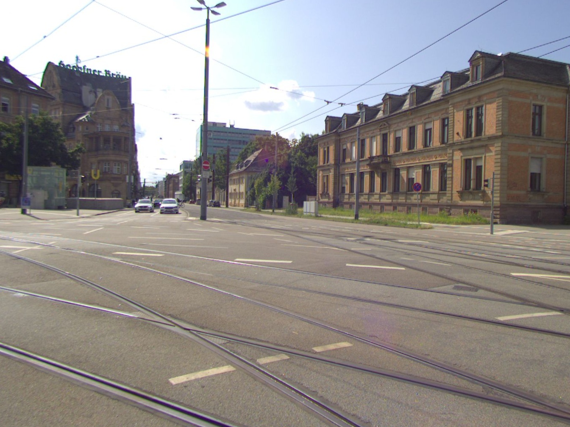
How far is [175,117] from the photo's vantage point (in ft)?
89.0

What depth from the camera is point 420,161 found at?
4215cm

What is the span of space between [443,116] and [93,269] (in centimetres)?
3709

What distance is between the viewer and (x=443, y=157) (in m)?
38.9

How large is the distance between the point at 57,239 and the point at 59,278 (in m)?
7.48

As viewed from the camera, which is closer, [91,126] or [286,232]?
[286,232]

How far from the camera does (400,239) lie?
672 inches

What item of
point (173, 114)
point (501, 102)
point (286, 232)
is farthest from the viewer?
point (501, 102)

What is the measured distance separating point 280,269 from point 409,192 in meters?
37.5

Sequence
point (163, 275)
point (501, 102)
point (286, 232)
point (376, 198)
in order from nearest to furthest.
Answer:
point (163, 275), point (286, 232), point (501, 102), point (376, 198)

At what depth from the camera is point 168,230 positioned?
1838 centimetres

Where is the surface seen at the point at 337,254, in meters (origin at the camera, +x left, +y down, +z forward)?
(-1.49, 1.10, 11.84)

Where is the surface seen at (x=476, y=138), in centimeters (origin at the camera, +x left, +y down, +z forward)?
(-1558, -591, 3380)

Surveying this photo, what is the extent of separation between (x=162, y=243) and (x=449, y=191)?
98.4ft

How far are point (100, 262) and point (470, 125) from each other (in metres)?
33.5

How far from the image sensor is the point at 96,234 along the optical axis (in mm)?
16542

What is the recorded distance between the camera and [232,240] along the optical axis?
48.0ft

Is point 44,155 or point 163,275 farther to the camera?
point 44,155

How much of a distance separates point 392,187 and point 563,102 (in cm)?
1803

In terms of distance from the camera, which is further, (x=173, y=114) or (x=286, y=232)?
(x=173, y=114)

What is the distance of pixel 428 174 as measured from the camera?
42053mm

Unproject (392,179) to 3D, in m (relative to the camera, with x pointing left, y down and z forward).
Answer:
(-12.10, -3.71, 46.89)

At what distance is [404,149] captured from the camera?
44887mm
